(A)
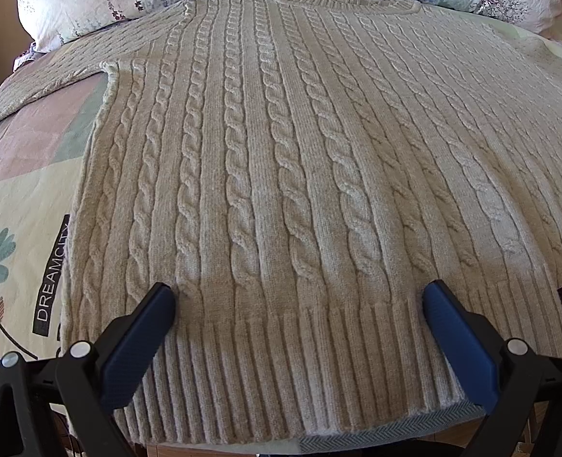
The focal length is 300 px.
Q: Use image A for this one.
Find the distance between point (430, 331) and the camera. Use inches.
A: The camera is 3.6 inches from point (430, 331).
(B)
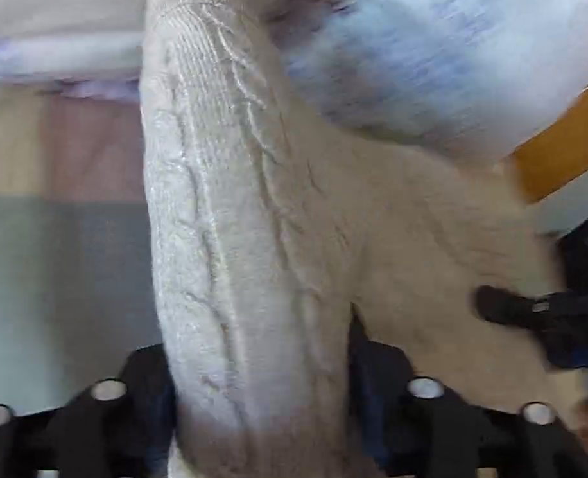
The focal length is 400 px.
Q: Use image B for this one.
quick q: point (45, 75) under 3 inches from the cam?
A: no
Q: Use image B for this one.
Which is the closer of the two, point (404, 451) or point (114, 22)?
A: That would be point (404, 451).
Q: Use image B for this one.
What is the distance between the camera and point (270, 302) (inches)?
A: Depth: 3.5 inches.
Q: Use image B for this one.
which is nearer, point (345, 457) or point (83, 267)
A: That would be point (345, 457).
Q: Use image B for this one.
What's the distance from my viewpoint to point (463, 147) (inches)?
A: Maybe 14.9 inches.
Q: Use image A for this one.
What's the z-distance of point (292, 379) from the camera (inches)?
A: That's 3.5 inches.
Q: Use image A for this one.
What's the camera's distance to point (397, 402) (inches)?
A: It's 3.2 inches away.
